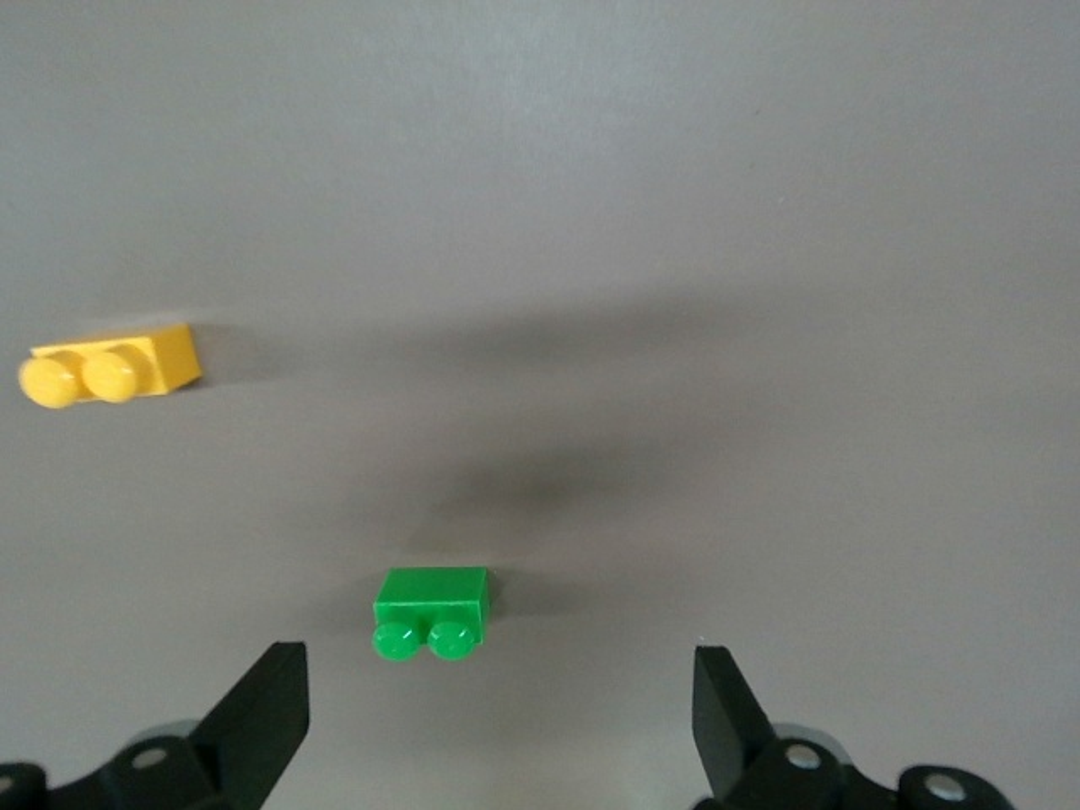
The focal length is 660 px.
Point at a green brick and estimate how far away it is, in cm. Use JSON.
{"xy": [432, 611], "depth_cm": 37.5}
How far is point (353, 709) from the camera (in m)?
0.45
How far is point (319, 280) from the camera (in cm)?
35.6
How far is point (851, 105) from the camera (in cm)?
32.5
